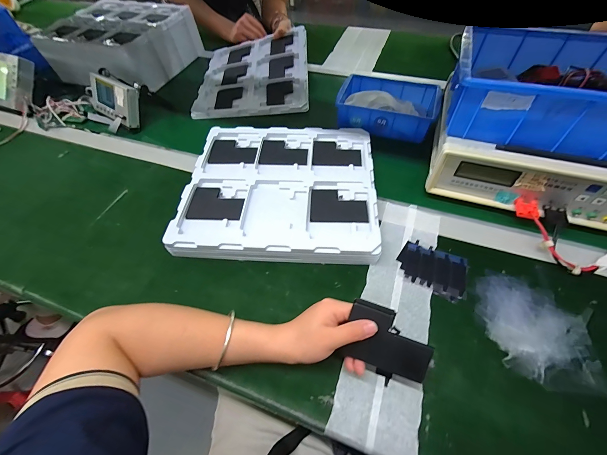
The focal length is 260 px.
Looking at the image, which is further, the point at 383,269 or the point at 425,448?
the point at 383,269

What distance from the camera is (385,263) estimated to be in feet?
1.294

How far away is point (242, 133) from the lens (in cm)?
53.7

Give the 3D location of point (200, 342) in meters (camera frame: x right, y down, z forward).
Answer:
(-0.113, 0.127, 0.290)

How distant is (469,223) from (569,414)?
251mm

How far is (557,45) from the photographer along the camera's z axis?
40.7 centimetres

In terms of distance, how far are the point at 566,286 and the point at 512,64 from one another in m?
0.364

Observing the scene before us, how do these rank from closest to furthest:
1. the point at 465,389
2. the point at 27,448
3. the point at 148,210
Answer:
the point at 27,448 → the point at 465,389 → the point at 148,210

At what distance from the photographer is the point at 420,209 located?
0.448m

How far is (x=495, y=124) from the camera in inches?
14.22

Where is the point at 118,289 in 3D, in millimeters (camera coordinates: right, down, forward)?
(-264, 89, 378)

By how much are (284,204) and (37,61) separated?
0.862m

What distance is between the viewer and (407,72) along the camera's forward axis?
28.22 inches

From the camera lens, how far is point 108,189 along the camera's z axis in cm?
50.1

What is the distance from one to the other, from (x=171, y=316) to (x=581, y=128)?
54.1 centimetres

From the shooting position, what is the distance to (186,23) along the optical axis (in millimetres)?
747

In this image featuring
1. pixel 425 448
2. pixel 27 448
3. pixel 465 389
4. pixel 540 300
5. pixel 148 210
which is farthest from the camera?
pixel 148 210

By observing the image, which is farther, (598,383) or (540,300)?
(540,300)

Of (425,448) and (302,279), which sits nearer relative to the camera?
(425,448)

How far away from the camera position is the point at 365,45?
802 mm

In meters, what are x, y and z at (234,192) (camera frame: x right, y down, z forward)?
(-0.118, -0.059, 0.450)

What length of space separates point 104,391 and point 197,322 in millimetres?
98

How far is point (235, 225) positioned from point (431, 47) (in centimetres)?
78.4
